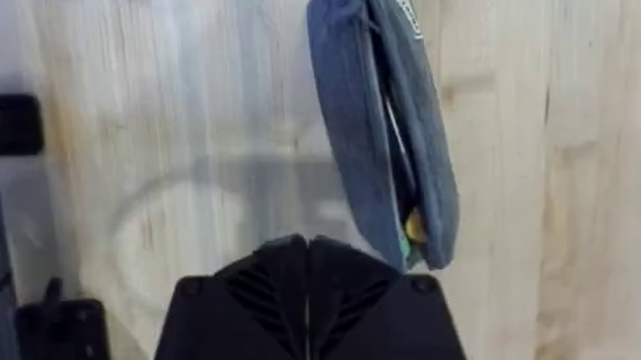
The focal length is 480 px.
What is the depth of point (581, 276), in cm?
42.8
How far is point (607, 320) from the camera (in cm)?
43.9
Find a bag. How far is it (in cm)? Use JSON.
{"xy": [383, 132], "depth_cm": 30.3}
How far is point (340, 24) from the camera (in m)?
0.303
